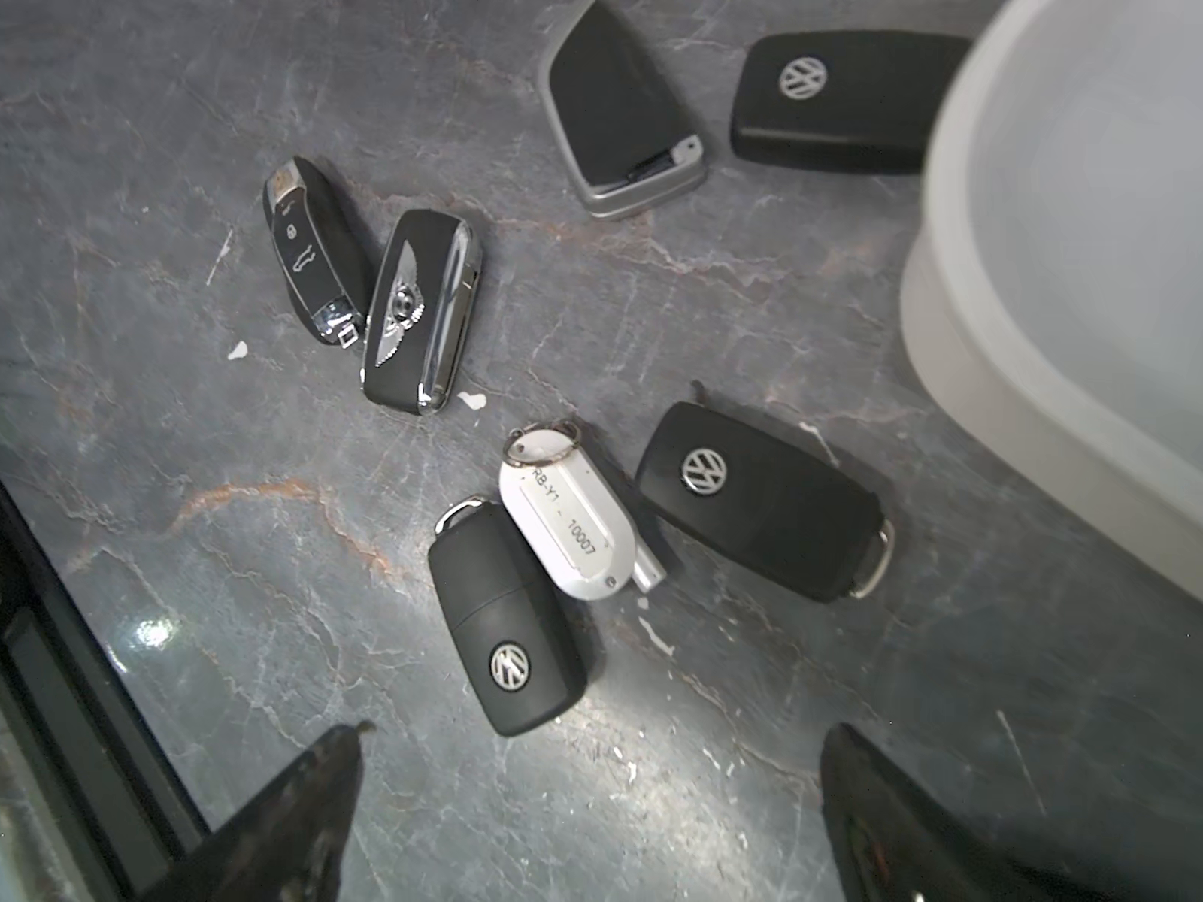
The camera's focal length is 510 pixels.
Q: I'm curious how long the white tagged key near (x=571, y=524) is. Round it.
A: ~0.06 m
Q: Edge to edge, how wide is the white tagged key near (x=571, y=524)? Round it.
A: ~0.03 m
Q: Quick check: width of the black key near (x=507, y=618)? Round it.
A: ~0.04 m
